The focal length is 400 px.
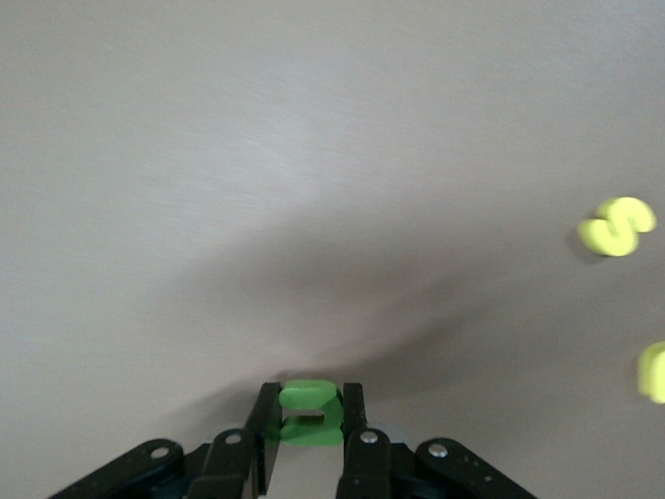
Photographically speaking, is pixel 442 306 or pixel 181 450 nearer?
pixel 181 450

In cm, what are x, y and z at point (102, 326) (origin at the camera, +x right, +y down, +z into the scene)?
(-9.7, 3.0, 16.6)

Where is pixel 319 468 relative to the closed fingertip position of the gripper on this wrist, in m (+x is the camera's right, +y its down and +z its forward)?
(0.003, 0.031, 0.010)

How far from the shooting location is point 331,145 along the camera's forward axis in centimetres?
16.1

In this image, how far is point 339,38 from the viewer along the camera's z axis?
157mm

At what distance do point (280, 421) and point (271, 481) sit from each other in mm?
38

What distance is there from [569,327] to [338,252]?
0.10 m

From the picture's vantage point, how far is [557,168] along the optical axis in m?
0.17

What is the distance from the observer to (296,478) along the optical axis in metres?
0.17

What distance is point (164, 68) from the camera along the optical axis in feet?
0.51

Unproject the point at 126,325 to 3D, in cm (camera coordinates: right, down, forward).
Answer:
(-8.7, 3.0, 16.6)

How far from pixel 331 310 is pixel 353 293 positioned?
1.1 centimetres

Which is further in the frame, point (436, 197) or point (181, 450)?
point (436, 197)

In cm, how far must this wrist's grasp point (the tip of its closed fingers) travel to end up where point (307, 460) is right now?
2.9

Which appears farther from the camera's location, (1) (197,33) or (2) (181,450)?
(1) (197,33)

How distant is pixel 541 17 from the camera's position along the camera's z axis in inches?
6.25

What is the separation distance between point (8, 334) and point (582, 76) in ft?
0.84

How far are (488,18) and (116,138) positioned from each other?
155mm

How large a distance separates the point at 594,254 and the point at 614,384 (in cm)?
5.9

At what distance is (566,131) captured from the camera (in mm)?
164

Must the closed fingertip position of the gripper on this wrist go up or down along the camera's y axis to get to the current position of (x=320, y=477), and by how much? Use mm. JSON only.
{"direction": "down", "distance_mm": 35}

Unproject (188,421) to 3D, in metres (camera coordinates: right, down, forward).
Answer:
(-0.063, 0.071, 0.171)

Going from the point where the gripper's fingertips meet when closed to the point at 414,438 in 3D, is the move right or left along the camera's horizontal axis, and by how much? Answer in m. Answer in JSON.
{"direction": "right", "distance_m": 0.044}

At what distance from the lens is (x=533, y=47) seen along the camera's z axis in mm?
160

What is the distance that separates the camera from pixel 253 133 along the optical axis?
0.525 feet
